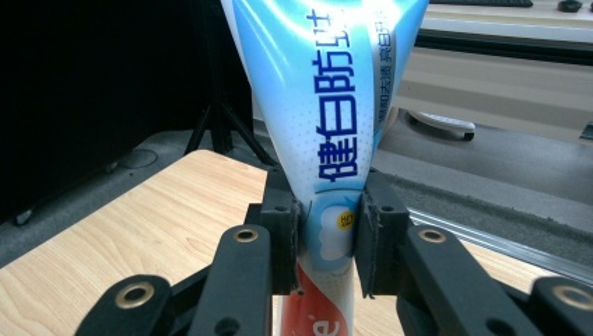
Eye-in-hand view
Q: Estimate how far from the lens pixel (460,60) is.
A: 121.0 cm
Q: If you measured from the camera, would pixel (580,223) or pixel (344,182) be closer?
A: pixel (344,182)
Q: Say how far the toothpaste tube at (329,132) is from pixel (495,75).
A: 138.5 cm
Q: The toothpaste tube at (329,132) is how far from the camera?
A: 7.8 cm
Q: Is pixel (351,28) more remote from the camera than pixel (436,66)? (Y/N)
A: N
